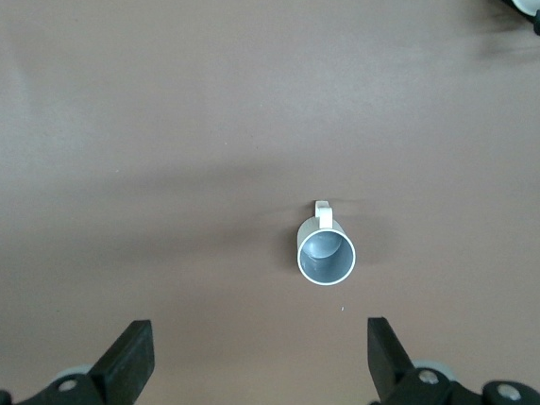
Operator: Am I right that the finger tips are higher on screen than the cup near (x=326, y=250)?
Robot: No.
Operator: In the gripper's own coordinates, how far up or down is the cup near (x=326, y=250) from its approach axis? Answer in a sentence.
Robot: Go 9 cm down.
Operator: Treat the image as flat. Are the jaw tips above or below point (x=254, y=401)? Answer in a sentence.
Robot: The jaw tips appear above point (x=254, y=401) in the image.
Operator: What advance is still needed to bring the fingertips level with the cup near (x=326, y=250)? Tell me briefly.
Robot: Approximately 43 cm.
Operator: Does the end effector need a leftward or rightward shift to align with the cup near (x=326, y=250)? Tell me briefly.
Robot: Going by the photo, right.
